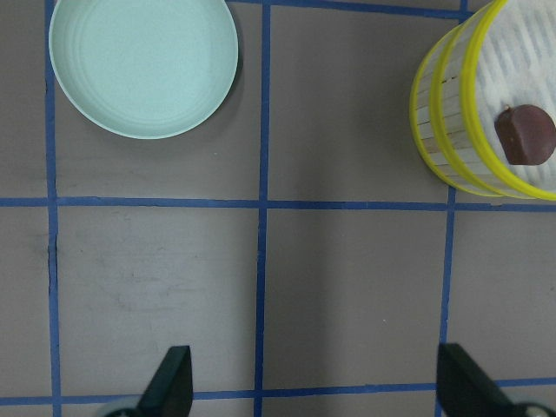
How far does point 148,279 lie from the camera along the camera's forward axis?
478mm

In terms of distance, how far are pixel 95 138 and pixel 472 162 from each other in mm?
411

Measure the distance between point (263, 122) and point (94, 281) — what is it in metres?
0.275

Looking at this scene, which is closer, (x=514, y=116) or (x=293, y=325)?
(x=514, y=116)

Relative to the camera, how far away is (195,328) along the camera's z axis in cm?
49.0

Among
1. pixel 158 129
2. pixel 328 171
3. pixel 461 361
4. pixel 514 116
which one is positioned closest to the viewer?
pixel 461 361

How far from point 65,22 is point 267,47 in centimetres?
22.0

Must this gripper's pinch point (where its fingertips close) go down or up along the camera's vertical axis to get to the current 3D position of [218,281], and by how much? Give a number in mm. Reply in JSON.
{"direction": "down", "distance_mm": 31}

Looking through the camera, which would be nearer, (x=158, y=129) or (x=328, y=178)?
(x=158, y=129)

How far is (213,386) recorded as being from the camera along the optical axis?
498 millimetres

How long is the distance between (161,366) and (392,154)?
426mm

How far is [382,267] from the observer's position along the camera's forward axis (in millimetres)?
510

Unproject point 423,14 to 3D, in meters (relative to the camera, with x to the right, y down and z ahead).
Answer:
(0.173, -0.236, 0.489)

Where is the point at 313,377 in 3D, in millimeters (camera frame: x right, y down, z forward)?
(40, 216, 511)

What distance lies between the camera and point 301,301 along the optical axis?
502mm

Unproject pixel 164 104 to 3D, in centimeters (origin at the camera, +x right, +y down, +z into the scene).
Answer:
(-13.5, -11.9, 46.2)

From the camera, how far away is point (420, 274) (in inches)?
20.32

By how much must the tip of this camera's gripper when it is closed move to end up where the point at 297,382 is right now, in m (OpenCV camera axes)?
(0.008, 0.163, 0.349)

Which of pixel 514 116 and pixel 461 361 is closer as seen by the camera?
pixel 461 361

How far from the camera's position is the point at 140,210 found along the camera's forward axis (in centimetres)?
47.1

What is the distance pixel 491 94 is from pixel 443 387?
1.204ft

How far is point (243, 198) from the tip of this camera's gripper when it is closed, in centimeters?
33.6

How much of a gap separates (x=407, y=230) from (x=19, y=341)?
0.485 m

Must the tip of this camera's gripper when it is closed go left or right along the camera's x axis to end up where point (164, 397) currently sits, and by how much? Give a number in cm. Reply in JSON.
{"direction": "left", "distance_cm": 4.5}

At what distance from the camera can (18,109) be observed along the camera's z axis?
1.469ft

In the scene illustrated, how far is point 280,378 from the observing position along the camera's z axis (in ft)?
1.661

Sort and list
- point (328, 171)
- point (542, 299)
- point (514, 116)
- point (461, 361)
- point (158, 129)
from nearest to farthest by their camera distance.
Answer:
1. point (461, 361)
2. point (514, 116)
3. point (158, 129)
4. point (328, 171)
5. point (542, 299)
